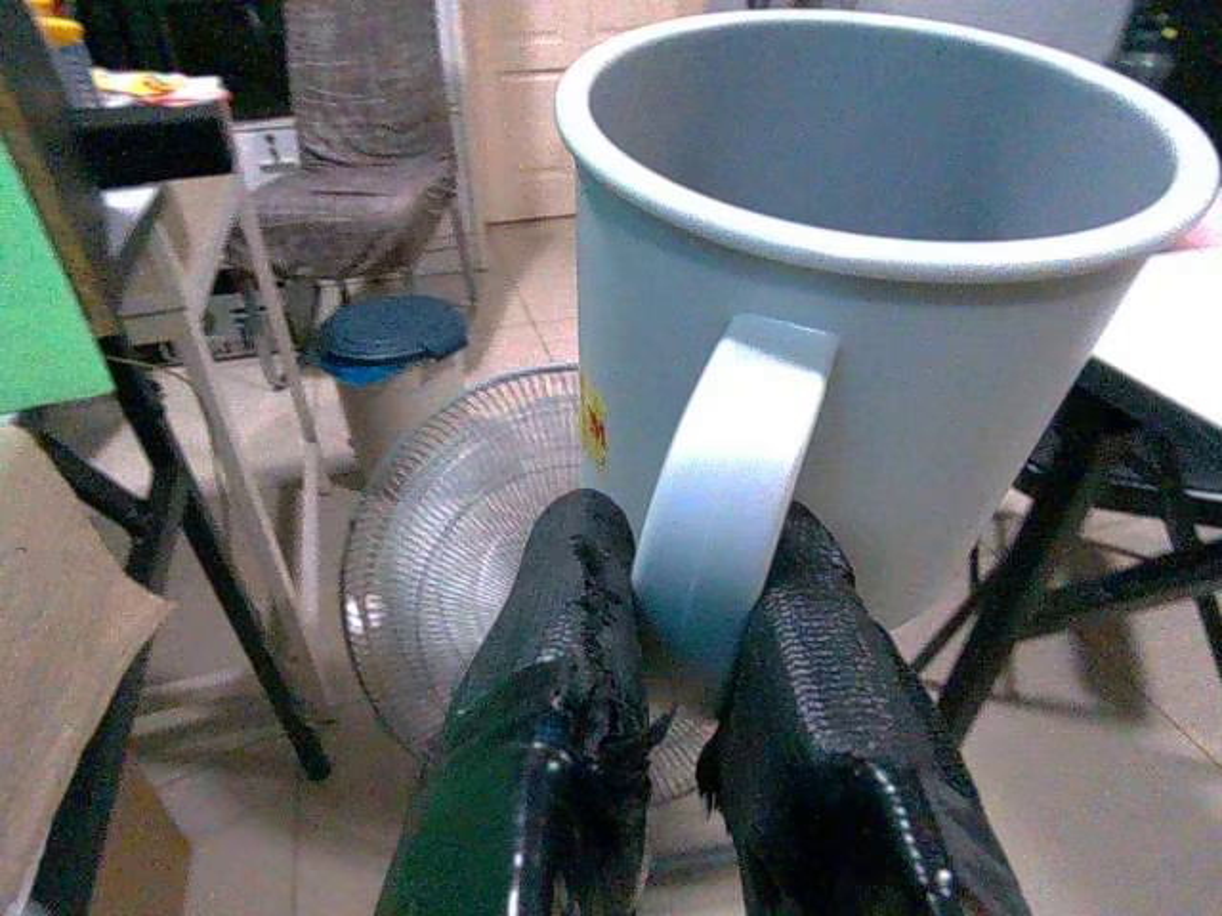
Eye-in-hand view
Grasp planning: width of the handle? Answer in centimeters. 1.1 cm.
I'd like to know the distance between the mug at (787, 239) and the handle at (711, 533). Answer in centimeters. 2.7 cm.
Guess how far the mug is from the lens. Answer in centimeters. 6.8 cm.
